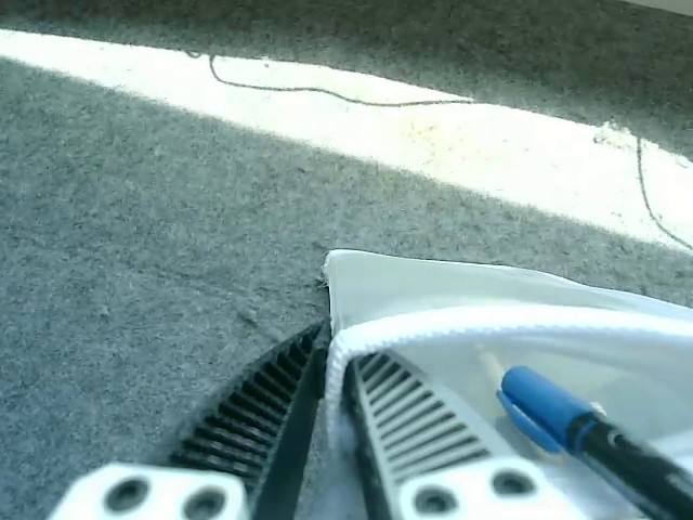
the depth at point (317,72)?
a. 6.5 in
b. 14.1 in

b. 14.1 in

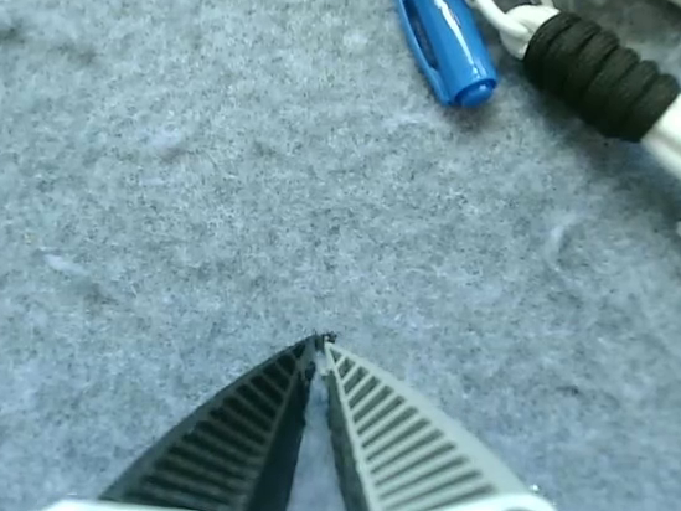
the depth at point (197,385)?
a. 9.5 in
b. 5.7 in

b. 5.7 in

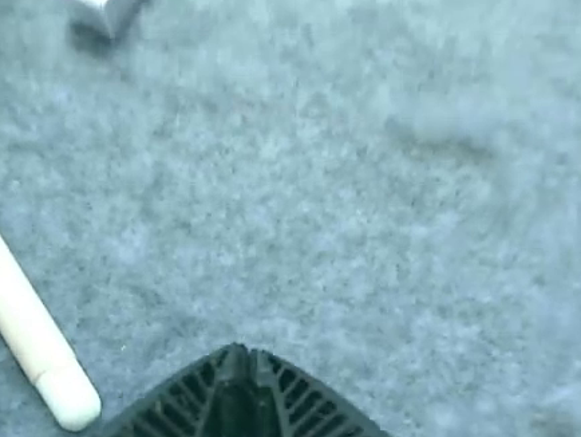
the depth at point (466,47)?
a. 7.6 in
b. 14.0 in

a. 7.6 in

